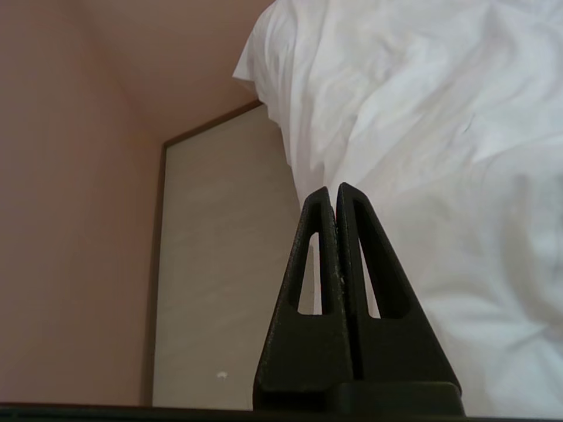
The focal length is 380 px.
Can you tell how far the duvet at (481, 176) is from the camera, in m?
~0.27 m

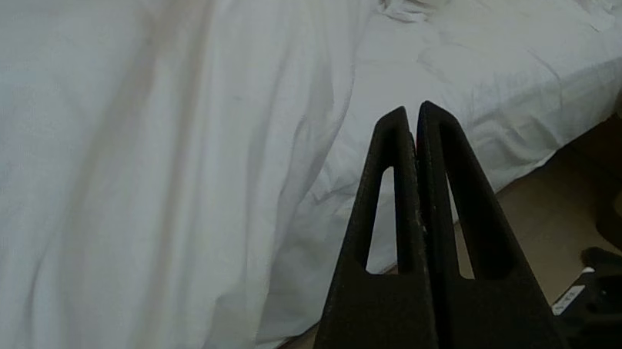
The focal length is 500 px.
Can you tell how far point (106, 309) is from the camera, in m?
~0.32 m

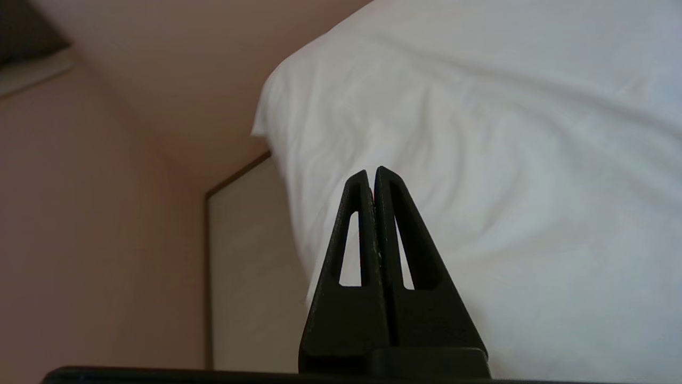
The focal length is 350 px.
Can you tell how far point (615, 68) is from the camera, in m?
~0.44 m

